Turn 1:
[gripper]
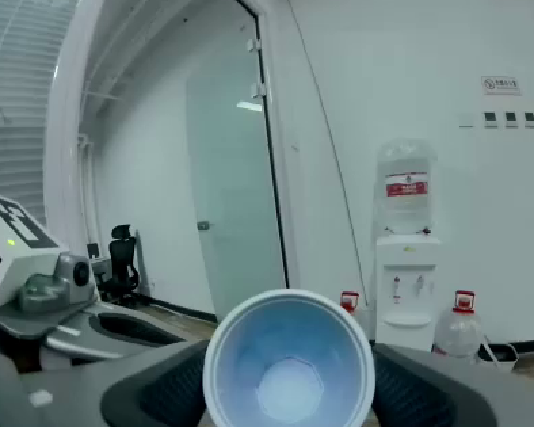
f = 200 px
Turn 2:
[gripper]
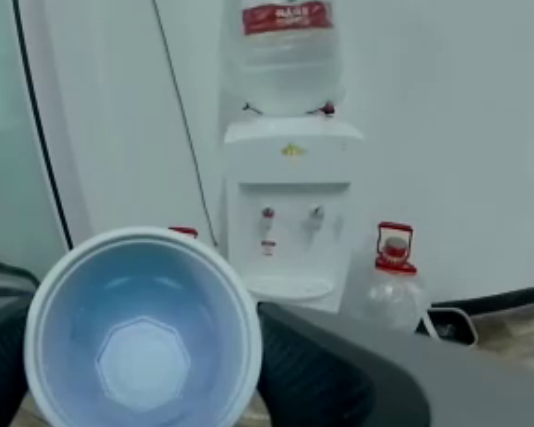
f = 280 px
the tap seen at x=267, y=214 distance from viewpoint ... 70 centimeters
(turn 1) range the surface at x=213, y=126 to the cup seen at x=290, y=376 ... 155 centimeters
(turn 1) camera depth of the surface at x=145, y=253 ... 239 centimeters
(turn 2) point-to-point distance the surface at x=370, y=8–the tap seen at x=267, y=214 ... 63 centimeters
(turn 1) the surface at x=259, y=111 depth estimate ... 114 centimeters
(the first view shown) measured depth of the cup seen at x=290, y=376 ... 8 centimeters
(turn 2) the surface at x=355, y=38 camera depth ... 74 centimeters
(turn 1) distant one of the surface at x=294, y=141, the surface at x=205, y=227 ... the surface at x=205, y=227
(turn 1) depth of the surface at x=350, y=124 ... 111 centimeters
